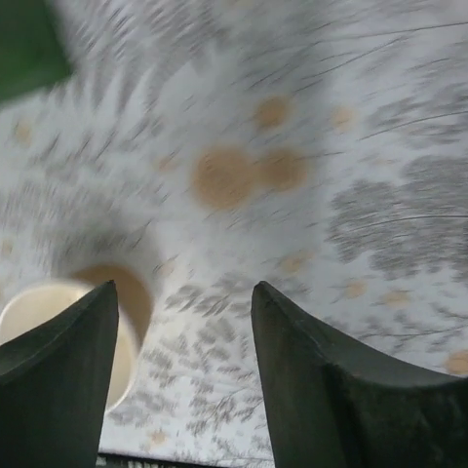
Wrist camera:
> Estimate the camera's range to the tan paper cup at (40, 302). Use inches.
~9.6 inches.
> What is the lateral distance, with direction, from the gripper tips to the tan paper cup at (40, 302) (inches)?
3.3 inches left.
